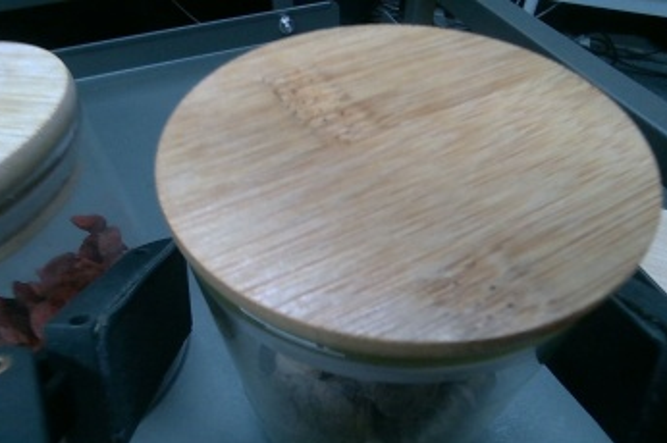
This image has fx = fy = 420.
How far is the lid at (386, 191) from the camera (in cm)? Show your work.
Physical size ≈ 6.2 cm
Edge pixels: (159, 191), (660, 191)
Apparent size = 660 - 159 = 501 px
Depth = focal length · physical size / apparent size = 420 · 6.2 / 501 = 5.2 cm
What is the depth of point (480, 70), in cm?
7.0
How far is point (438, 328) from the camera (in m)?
0.036
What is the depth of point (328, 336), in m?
0.037
